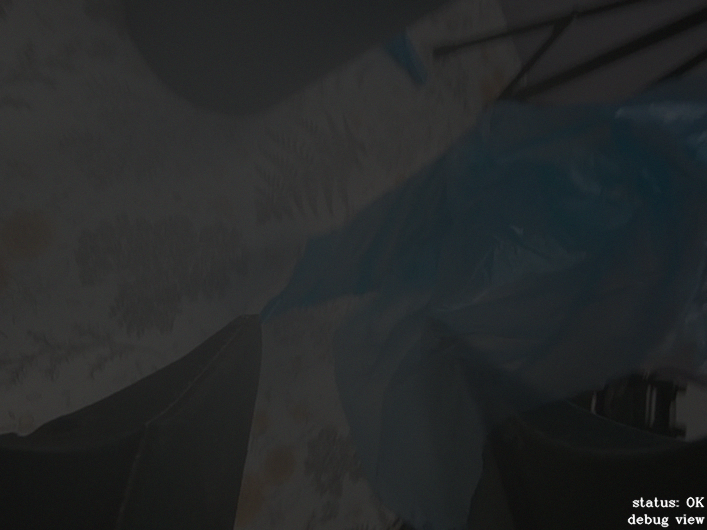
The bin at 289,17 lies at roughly 306 mm from the camera.
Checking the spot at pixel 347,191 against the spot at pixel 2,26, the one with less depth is the spot at pixel 2,26.
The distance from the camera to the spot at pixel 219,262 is 415 mm.
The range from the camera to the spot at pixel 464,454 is 92 mm.
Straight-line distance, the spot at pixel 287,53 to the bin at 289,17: 35 mm.
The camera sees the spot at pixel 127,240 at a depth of 372 mm.
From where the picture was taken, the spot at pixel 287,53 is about 340 mm away.
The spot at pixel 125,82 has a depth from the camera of 388 mm.
